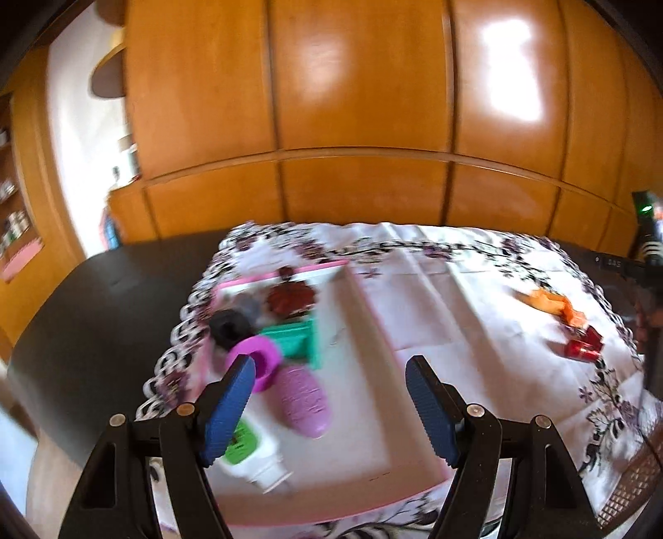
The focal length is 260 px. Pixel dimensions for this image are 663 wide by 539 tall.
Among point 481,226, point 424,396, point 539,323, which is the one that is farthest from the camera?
point 481,226

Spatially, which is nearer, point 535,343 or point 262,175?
point 535,343

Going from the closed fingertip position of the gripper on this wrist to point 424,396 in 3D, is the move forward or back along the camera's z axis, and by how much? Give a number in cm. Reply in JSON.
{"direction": "back", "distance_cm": 4.3}

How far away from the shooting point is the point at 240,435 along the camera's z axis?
0.16m

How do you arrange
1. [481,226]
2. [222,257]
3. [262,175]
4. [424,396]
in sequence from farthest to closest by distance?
1. [481,226]
2. [262,175]
3. [222,257]
4. [424,396]

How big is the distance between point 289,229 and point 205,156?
0.27 meters

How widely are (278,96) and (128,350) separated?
0.53 m

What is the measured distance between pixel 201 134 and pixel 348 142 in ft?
1.08

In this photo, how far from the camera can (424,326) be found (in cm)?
29.9

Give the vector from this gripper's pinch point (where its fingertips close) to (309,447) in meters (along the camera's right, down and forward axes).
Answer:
(-0.017, 0.102, 0.059)

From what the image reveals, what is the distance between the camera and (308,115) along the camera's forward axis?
432 mm

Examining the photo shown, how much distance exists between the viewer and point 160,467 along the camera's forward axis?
0.16 meters

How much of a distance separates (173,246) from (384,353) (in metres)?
0.54

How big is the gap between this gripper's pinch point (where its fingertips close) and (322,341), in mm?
156

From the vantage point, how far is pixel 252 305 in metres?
0.28

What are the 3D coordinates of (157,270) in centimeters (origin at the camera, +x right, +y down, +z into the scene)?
(-36.0, -4.0, 44.6)

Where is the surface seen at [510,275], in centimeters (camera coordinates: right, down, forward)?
(33.2, -2.6, 38.2)

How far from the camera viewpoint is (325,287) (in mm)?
357

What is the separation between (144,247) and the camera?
550 mm

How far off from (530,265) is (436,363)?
1.174 ft

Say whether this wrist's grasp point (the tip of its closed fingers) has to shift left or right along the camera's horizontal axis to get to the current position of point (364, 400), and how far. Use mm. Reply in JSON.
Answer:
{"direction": "right", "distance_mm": 34}

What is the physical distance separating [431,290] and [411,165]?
1.018ft

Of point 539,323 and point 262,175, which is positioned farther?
point 262,175

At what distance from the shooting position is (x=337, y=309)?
1.055ft

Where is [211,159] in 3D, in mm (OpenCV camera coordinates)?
(-270, -299, 482)

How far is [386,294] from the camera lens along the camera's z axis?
346mm
